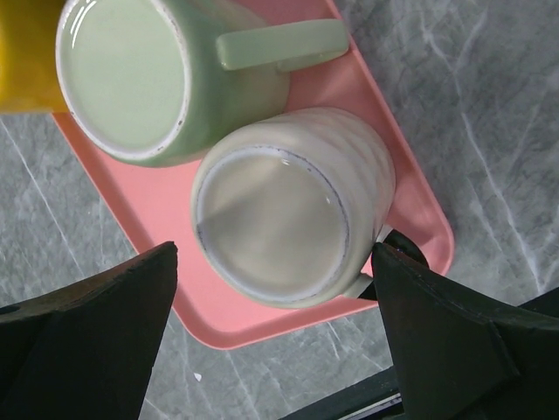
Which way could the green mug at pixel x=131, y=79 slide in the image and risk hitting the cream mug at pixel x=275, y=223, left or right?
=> right
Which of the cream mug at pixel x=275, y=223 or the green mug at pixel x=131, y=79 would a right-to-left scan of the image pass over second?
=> the green mug
